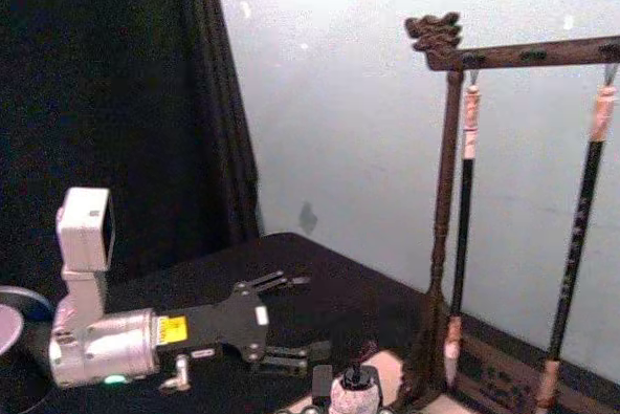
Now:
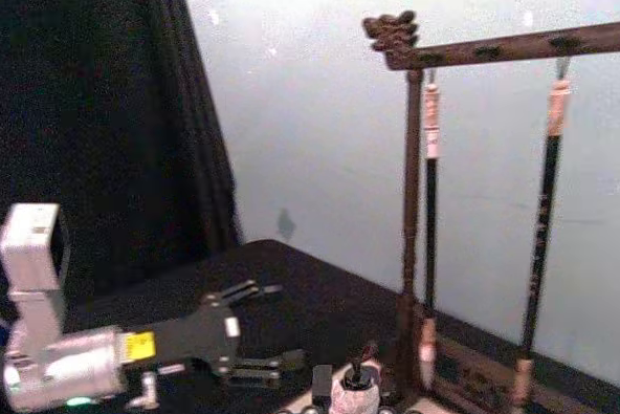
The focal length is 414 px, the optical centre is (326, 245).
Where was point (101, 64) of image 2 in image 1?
[135, 54]
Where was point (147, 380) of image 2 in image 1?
[180, 363]
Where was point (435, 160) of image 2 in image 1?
[471, 161]
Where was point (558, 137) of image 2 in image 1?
[602, 143]
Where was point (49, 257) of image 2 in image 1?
[101, 239]
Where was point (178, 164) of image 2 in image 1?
[205, 154]
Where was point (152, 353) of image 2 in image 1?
[184, 337]
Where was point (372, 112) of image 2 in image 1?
[402, 110]
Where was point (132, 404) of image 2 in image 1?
[165, 384]
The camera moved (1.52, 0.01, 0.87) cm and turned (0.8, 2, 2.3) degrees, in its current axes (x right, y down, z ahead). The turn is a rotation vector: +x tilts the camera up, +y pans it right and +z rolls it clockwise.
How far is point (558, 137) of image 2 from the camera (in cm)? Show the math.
Same point in image 1: (602, 143)
Lens distortion: small
Corrected for the turn = (602, 143) rotated by (-0.8, -2, -2.3) degrees = (577, 141)
Disparity in x = 577 - 558 = 19 px
Pixels from centre = 577 - 326 = 251 px
Depth = (focal length * move right - pixels from centre * move ahead) / disparity = (414 * 1.52 - 251 * 0.87) / 19 = (629.28 - 218.37) / 19 = 410.91 / 19 = 21.6 cm
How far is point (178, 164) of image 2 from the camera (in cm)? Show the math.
Same point in image 1: (205, 154)
Lens distortion: small
Corrected for the turn = (205, 154) rotated by (-0.8, -2, -2.3) degrees = (186, 164)
Disparity in x = 186 - 178 = 8 px, too small to triangulate
Estimated depth ~ 90.0 cm
